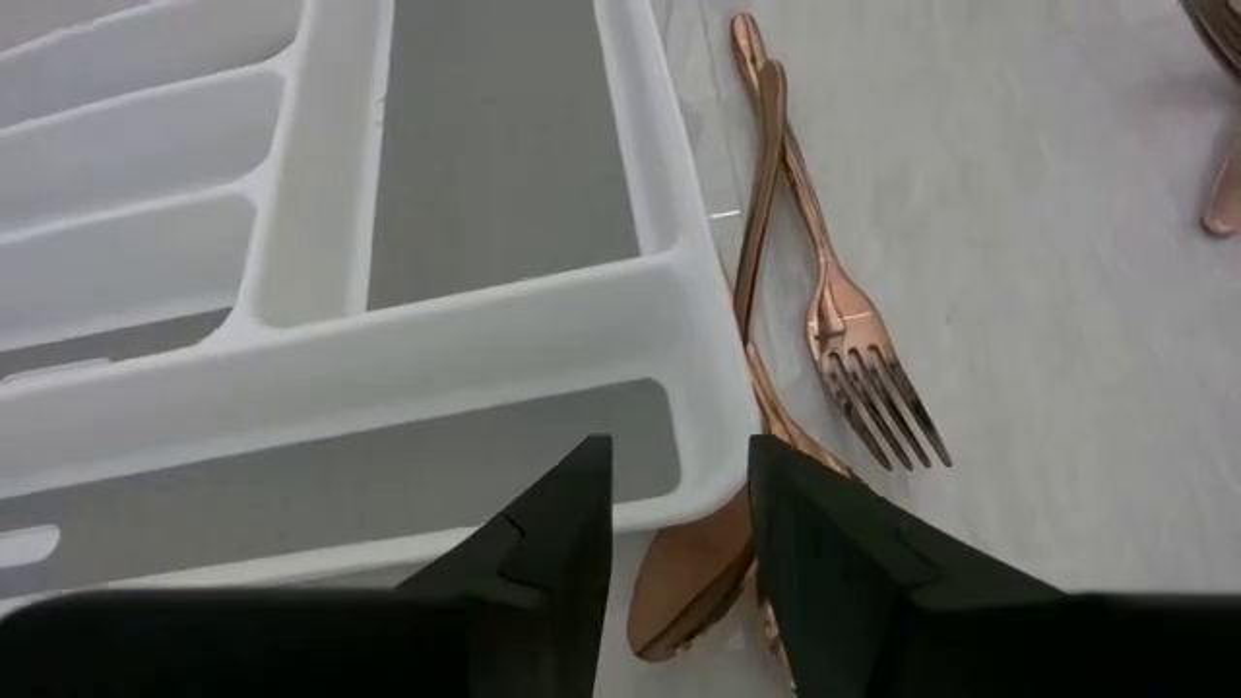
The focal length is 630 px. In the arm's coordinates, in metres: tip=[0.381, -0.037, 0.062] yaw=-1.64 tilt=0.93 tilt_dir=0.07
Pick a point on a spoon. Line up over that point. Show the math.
Spoon: at (691, 571)
Going straight down, the gripper lands at: (689, 488)
Gap right in the image ≈ -0.002 m
Gap up in the image ≈ -0.011 m
Image right, in the arm's axes = (cos(yaw), sin(yaw)) = (cos(-1.64), sin(-1.64)) = (-0.069, -0.998)
Image up, in the arm's axes = (-sin(yaw), cos(yaw)) = (0.998, -0.069)
Move = gap right · image right + gap up · image up = -0.002 · (-0.069, -0.998) + (-0.011) · (0.998, -0.069) = (-0.011, 0.003) m
Goal = tip + move = (0.381, -0.037) + (-0.011, 0.003) = (0.370, -0.034) m
Length of the move = √((-0.011)² + 0.003²) = 0.011 m
Already lined up (within 0.02 m)? 0.011 < 0.02, so yes
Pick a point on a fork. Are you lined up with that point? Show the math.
Fork: at (883, 396)
Going straight down, the gripper lands at: (689, 488)
Gap right in the image ≈ 0.050 m
Gap up in the image ≈ 0.039 m
Image right, in the arm's axes = (cos(yaw), sin(yaw)) = (cos(-1.64), sin(-1.64)) = (-0.069, -0.998)
Image up, in the arm's axes = (-sin(yaw), cos(yaw)) = (0.998, -0.069)
Move = gap right · image right + gap up · image up = 0.050 · (-0.069, -0.998) + 0.039 · (0.998, -0.069) = (0.035, -0.053) m
Goal = tip + move = (0.381, -0.037) + (0.035, -0.053) = (0.416, -0.090) m
Length of the move = √(0.035² + (-0.053)²) = 0.064 m
Lined up (within 0.02 m)? 0.064 ≥ 0.02, so no
